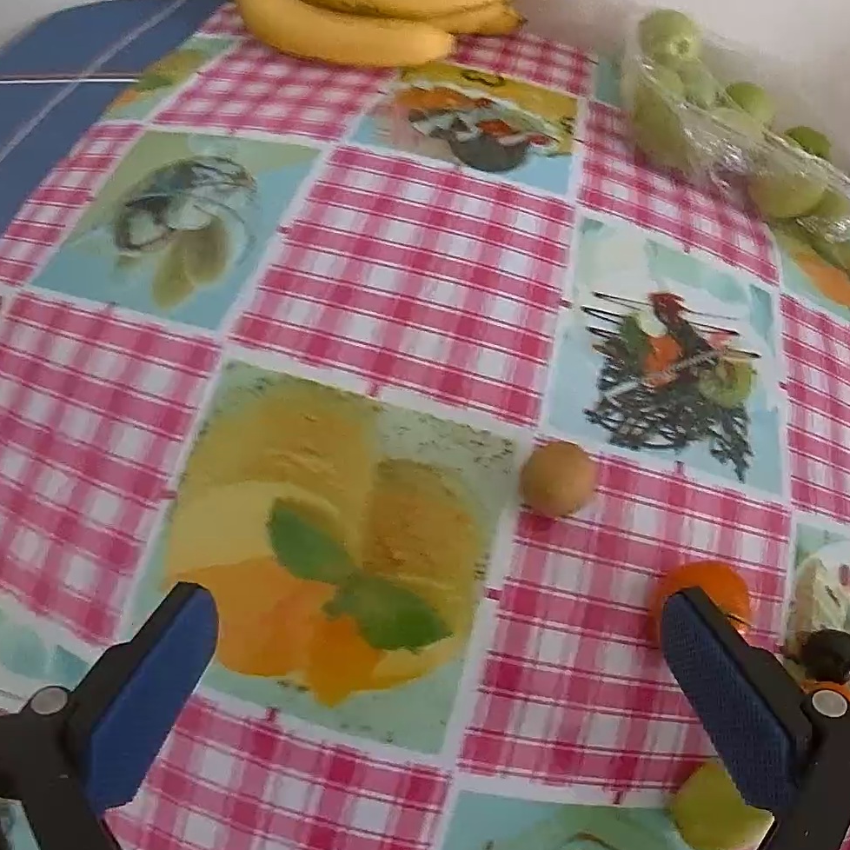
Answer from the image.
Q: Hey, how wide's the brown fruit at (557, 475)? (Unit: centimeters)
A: ~2.6cm
